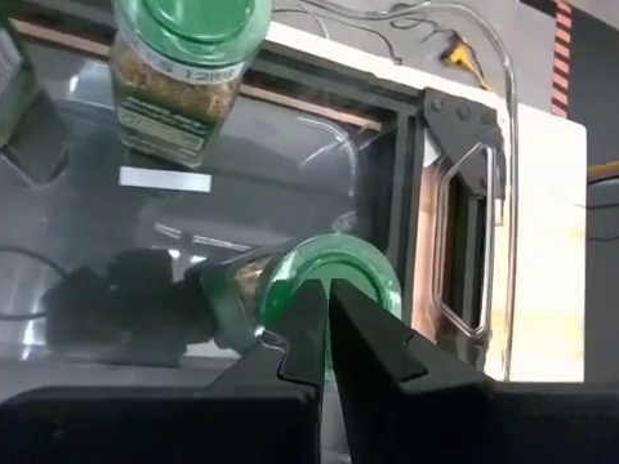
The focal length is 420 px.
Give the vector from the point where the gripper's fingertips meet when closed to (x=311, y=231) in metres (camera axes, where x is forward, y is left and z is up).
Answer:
(0.133, 0.005, 0.018)

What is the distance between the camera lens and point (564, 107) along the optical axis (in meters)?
1.522

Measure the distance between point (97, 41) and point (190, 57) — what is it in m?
0.126

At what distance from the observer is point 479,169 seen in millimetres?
274

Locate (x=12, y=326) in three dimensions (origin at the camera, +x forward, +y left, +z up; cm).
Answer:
(18.4, 13.5, -4.3)

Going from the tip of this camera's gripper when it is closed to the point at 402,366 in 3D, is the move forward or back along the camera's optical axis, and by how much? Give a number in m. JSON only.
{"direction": "back", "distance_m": 0.046}

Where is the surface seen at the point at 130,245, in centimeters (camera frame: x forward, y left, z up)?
(20.6, 8.9, -0.7)

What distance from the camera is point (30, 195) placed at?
0.192 meters

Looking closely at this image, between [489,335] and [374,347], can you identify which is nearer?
[374,347]

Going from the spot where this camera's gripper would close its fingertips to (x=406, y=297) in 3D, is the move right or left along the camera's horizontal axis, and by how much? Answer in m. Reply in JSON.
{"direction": "right", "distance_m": 0.050}

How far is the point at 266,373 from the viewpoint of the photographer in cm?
6.1

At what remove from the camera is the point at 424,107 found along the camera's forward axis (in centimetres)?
26.0

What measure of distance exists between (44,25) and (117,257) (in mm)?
121

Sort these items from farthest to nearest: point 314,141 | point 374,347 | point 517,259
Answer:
point 517,259, point 314,141, point 374,347

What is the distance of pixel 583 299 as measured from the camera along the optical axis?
319mm

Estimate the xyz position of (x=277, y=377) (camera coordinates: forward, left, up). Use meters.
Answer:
(0.060, 0.005, -0.021)

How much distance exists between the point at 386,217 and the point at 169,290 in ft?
0.427

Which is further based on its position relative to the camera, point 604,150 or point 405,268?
point 604,150

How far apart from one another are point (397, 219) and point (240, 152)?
10.0 centimetres

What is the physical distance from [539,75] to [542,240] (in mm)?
1469

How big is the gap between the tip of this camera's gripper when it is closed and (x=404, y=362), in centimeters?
4.5

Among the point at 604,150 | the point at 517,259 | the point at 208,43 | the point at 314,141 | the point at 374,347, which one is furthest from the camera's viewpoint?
the point at 604,150

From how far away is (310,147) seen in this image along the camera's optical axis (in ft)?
0.812

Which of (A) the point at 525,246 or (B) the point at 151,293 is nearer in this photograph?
(B) the point at 151,293

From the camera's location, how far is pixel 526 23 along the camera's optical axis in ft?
4.967

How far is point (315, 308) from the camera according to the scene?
0.282ft

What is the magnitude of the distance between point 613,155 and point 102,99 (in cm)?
185.7
